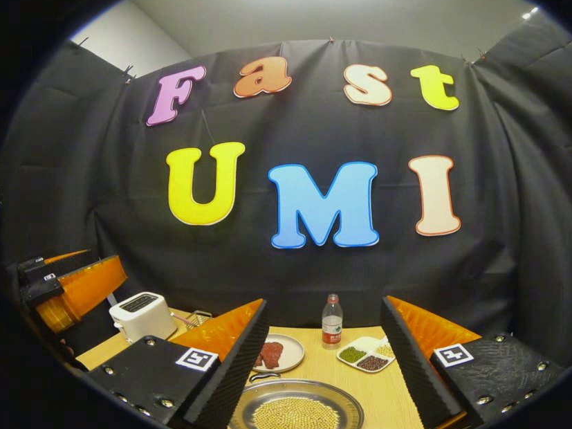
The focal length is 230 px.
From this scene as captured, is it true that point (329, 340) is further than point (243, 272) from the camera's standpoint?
No

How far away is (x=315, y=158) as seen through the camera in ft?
2.20

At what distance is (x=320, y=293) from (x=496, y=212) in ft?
2.31

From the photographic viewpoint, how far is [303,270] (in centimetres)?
67.0

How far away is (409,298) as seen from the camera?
0.59 metres

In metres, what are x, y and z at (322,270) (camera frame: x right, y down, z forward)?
(0.110, 0.199, 0.659)

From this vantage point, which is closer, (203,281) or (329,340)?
(329,340)

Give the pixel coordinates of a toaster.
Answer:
(143, 315)

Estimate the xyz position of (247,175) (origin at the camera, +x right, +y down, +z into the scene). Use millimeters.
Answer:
(-127, -143, 708)

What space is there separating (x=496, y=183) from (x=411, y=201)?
377 mm

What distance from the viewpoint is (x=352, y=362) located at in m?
0.45

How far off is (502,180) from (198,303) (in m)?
1.25

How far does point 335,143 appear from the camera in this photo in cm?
65.9

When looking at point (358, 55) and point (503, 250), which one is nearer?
point (503, 250)

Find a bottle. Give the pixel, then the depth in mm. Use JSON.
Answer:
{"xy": [332, 321], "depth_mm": 534}

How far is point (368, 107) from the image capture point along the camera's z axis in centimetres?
64.0

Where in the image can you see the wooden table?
(384, 399)

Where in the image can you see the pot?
[296, 416]

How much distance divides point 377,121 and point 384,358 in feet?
2.71

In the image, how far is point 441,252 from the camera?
0.57 meters

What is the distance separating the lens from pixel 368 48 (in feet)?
2.12
